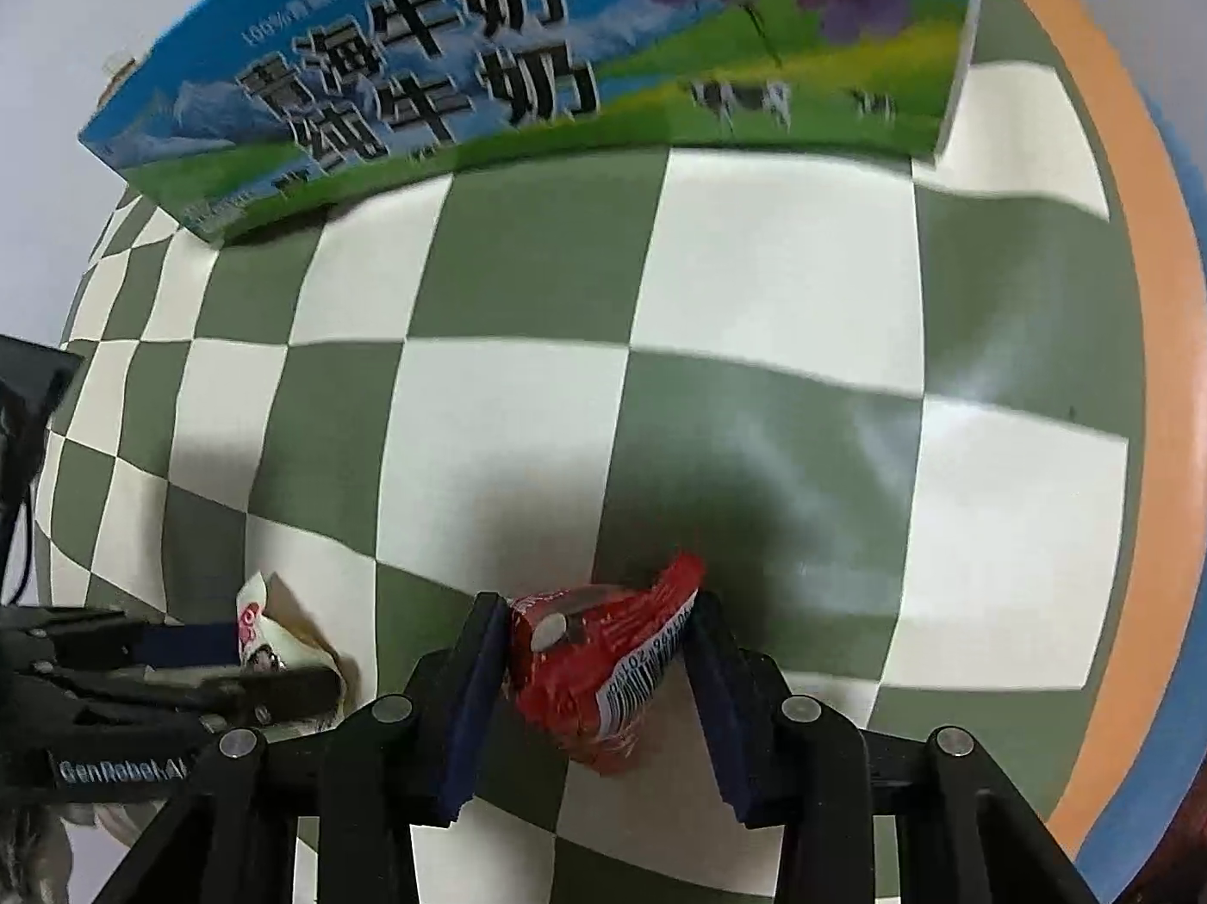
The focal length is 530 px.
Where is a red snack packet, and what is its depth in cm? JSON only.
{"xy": [598, 662], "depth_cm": 10.3}
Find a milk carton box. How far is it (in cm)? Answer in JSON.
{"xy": [529, 59], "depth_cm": 13.3}
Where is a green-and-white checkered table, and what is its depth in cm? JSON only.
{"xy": [770, 275], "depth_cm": 15.7}
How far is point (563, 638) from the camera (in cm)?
10.7
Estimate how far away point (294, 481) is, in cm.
19.8
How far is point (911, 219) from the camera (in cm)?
14.6
